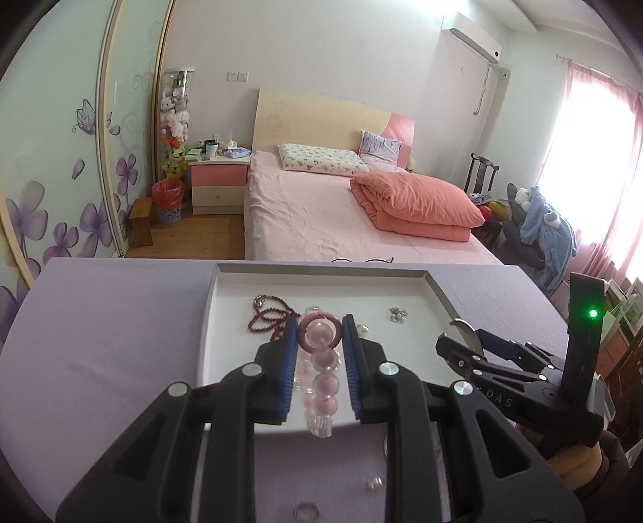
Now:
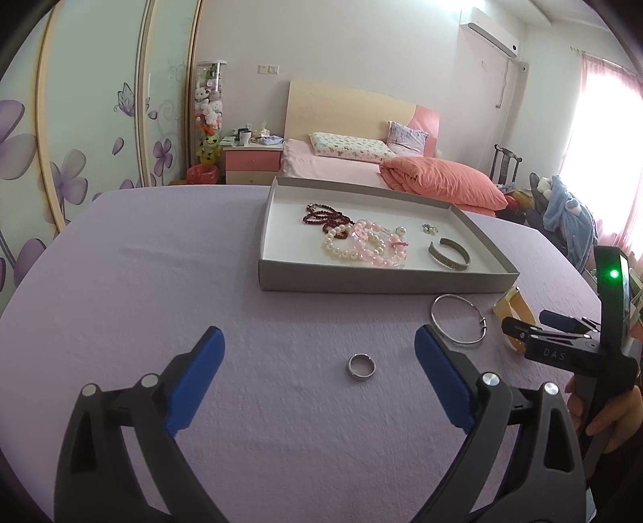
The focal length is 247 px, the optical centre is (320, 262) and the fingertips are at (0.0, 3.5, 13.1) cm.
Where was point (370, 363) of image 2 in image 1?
[316, 510]
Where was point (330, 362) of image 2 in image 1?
[277, 509]
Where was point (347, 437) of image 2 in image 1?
out of view
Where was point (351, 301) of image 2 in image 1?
[298, 445]
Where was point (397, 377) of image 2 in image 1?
[341, 515]
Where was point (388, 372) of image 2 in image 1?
[333, 512]
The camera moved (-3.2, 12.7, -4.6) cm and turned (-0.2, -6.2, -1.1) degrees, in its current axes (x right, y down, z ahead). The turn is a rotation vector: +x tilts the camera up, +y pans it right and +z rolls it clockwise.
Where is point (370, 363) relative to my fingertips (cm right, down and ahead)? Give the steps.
Match in image 1: (316, 510)
Lens distortion: too large to triangulate
Estimated depth ≈ 17.5 cm
Right of the camera ≈ 3.8 cm
Down from the camera ≈ 7.7 cm
From the fingertips = (right, down, depth) − fingertips = (3.8, 7.7, 17.5) − (0.0, 3.5, 13.1) = (3.8, 4.2, 4.4) cm
If I closed now, would that point be between the fingertips? no
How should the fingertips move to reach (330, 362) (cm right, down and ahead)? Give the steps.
Match in image 1: (277, 509)
Lens distortion: too large to triangulate
Estimated depth ≈ 17.4 cm
Right of the camera ≈ 0.8 cm
Down from the camera ≈ 7.5 cm
From the fingertips = (right, down, depth) − fingertips = (0.8, 7.5, 17.4) − (0.0, 3.5, 13.1) = (0.8, 4.0, 4.3) cm
If I closed now, would that point be between the fingertips? no
